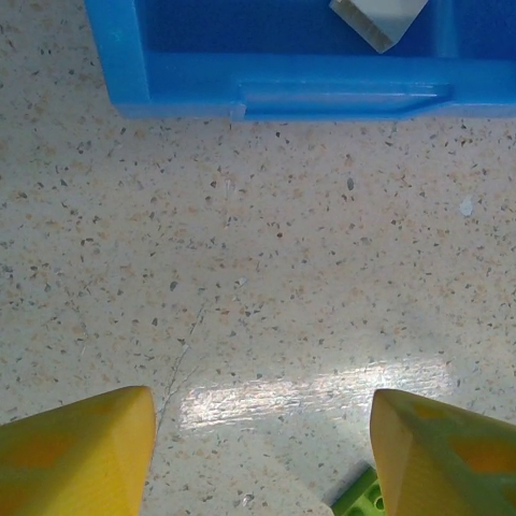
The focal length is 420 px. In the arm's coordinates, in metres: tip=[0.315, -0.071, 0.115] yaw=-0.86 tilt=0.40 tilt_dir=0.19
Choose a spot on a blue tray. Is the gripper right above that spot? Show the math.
Blue tray: at (240, 59)
Where the gripper would land: (217, 302)
Offset right in the image ~ 0.003 m
Offset up in the image ~ 0.090 m
Image right, in the arm's axes = (cos(yaw), sin(yaw)) = (cos(-0.86), sin(-0.86)) = (0.652, -0.758)
Image up, in the arm's axes = (-sin(yaw), cos(yaw)) = (0.758, 0.652)
Move = offset right * image right + offset up * image up = 0.003 * (0.652, -0.758) + 0.090 * (0.758, 0.652) = (0.070, 0.056) m
New position = tip + move = (0.315, -0.071) + (0.070, 0.056) = (0.385, -0.015) m
Distance to move = sqrt(0.070**2 + 0.056**2) = 0.090 m
Lined up (within 0.02 m)? 0.090 >= 0.02, so no
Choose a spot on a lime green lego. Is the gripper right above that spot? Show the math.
Lime green lego: at (361, 500)
Where the gripper would land: (217, 302)
Offset right in the image ~ 0.073 m
Offset up in the image ~ -0.107 m
Image right, in the arm's axes = (cos(yaw), sin(yaw)) = (cos(-0.86), sin(-0.86)) = (0.652, -0.758)
Image up, in the arm's axes = (-sin(yaw), cos(yaw)) = (0.758, 0.652)
Move = offset right * image right + offset up * image up = 0.073 * (0.652, -0.758) + (-0.107) * (0.758, 0.652) = (-0.034, -0.125) m
New position = tip + move = (0.315, -0.071) + (-0.034, -0.125) = (0.281, -0.196) m
Distance to move = sqrt((-0.034)**2 + (-0.125)**2) = 0.130 m
Lined up (within 0.02 m)? 0.130 >= 0.02, so no
